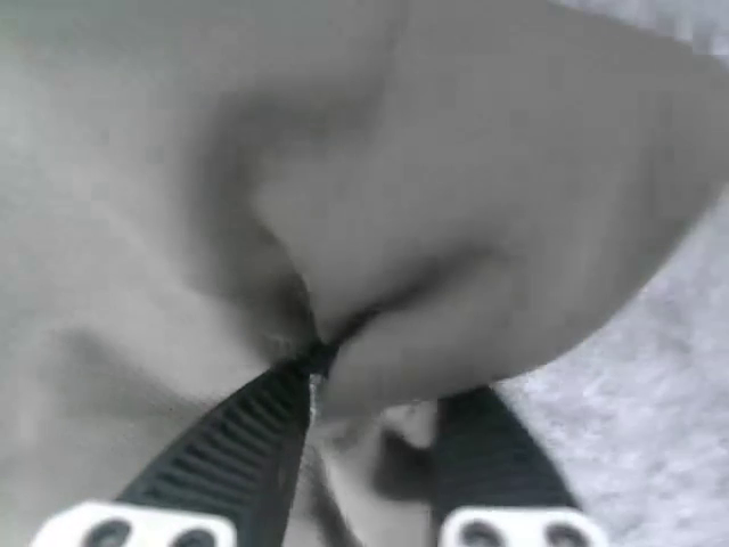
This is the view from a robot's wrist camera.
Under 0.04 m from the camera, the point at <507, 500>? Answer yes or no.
No
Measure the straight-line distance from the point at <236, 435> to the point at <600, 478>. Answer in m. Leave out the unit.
0.092
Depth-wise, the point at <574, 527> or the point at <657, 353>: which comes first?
point at <574, 527>
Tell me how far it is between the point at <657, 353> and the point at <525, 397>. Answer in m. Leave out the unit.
0.030
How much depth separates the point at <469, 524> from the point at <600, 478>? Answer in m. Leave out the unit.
0.054
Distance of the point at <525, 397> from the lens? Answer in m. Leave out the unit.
0.118
